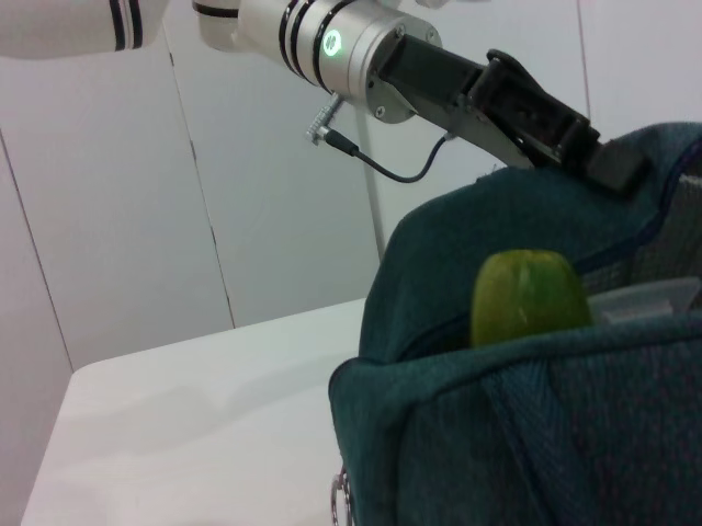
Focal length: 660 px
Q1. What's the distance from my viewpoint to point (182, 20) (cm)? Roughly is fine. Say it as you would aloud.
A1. One hundred forty-eight centimetres

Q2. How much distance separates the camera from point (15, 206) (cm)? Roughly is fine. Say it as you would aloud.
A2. One hundred fifty-one centimetres

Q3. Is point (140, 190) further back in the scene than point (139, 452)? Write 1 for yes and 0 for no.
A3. 1

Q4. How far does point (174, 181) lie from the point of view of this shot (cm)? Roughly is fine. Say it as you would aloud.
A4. One hundred fifty-eight centimetres

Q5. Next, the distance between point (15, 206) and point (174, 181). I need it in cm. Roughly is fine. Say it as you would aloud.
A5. Thirty-five centimetres

